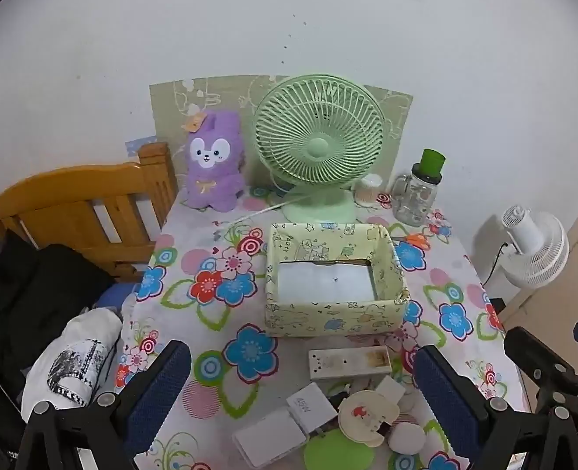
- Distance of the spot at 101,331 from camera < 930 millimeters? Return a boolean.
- True
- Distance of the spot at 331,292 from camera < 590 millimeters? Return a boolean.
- True
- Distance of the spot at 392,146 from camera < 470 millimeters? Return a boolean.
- False
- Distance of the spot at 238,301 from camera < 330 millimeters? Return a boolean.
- False
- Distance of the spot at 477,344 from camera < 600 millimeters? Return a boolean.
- True
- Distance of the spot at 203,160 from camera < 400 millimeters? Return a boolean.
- False
